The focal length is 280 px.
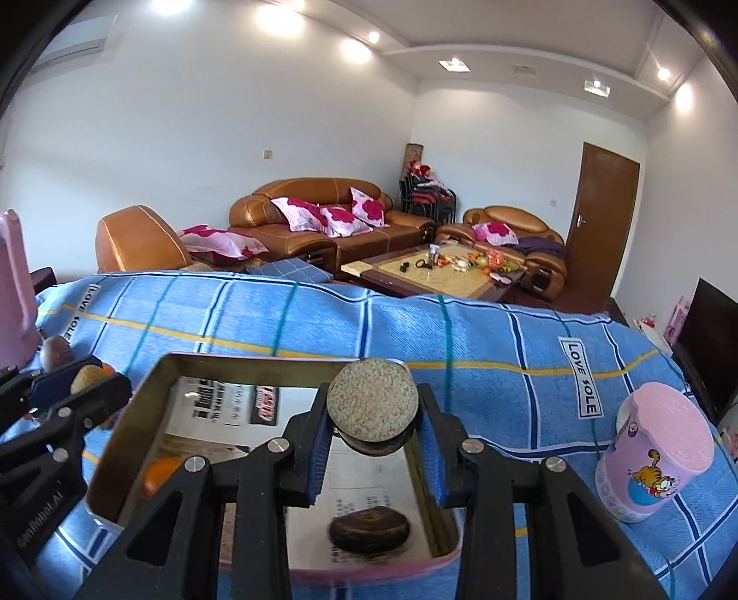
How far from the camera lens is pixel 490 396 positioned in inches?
8.67

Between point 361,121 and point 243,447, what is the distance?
3.710m

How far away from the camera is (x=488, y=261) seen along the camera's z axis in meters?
1.694

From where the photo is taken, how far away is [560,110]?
2.429 meters

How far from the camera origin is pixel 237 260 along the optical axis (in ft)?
4.054

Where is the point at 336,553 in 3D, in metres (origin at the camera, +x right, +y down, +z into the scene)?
(-0.020, 0.132, 0.118)

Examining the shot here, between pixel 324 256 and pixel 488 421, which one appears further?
pixel 324 256

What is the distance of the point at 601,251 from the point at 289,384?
13.744 feet

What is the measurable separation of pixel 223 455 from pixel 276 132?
282.2cm

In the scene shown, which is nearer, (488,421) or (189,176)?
(488,421)

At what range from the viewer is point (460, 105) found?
3191mm

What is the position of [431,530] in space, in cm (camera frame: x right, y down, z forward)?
(3.5, 12.7, 13.3)

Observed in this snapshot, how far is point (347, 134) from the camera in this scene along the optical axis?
9.242 feet

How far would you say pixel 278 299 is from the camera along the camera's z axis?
0.268 m

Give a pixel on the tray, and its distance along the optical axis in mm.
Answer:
(152,392), 161 mm

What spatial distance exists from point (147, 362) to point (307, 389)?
17.2 cm

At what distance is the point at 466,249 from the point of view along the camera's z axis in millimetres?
2064

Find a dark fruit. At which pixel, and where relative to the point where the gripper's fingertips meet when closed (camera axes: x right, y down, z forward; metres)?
(369, 528), offset (-0.003, 0.064, -0.021)

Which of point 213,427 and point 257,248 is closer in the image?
point 213,427
